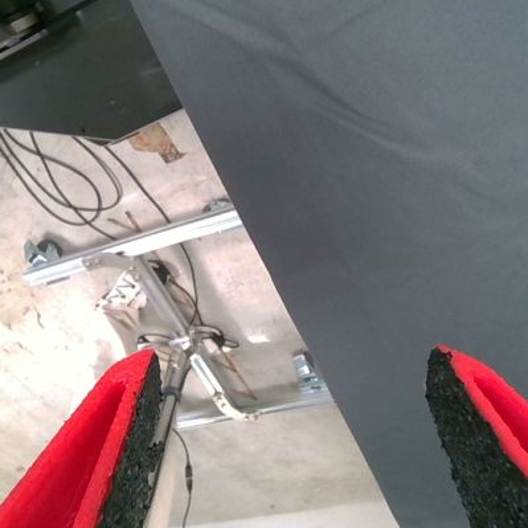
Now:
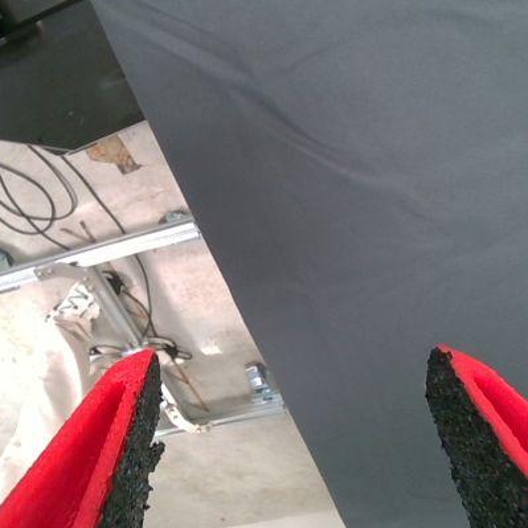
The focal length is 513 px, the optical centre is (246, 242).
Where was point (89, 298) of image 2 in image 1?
[136, 287]
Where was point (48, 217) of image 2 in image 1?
[94, 208]
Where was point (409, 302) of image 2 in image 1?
[466, 288]
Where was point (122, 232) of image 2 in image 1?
[166, 221]
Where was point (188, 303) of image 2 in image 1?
[234, 291]
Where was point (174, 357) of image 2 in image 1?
[220, 346]
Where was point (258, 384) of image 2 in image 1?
[306, 373]
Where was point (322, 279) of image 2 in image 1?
[370, 265]
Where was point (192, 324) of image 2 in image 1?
[238, 313]
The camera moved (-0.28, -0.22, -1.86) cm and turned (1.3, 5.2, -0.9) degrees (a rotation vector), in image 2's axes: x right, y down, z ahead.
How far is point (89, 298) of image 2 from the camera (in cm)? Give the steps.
In image 1: (136, 287)
Lens distortion: small
Without the rotation = (136, 287) rotated by (-1.3, -5.2, 0.9) degrees = (85, 298)
Parallax in x = 85 - 89 = -4 px, too small to triangulate
Depth ≈ 144.7 cm
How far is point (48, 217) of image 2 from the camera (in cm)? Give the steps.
In image 1: (94, 208)
Lens distortion: small
Without the rotation = (94, 208) rotated by (-1.3, -5.2, 0.9) degrees = (43, 216)
Parallax in x = 43 - 48 = -5 px, too small to triangulate
Depth ≈ 140.3 cm
